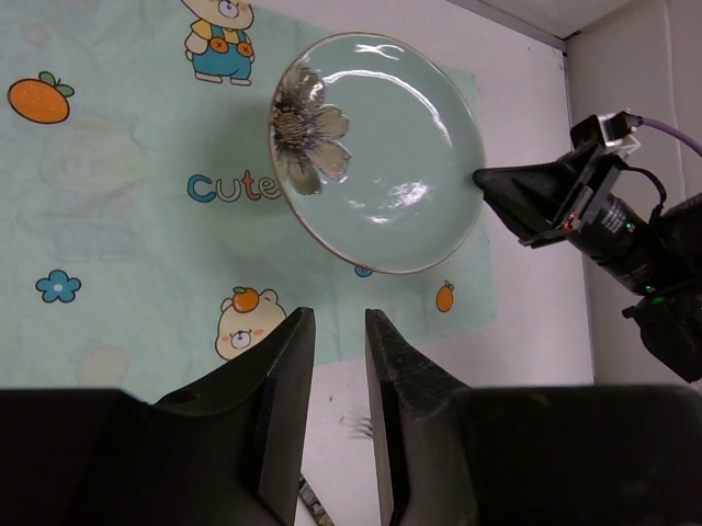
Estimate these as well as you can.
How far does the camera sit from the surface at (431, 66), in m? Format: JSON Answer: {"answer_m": 0.363}
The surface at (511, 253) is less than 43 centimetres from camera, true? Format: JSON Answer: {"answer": false}
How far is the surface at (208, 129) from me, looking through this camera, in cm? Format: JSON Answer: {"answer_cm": 38.0}
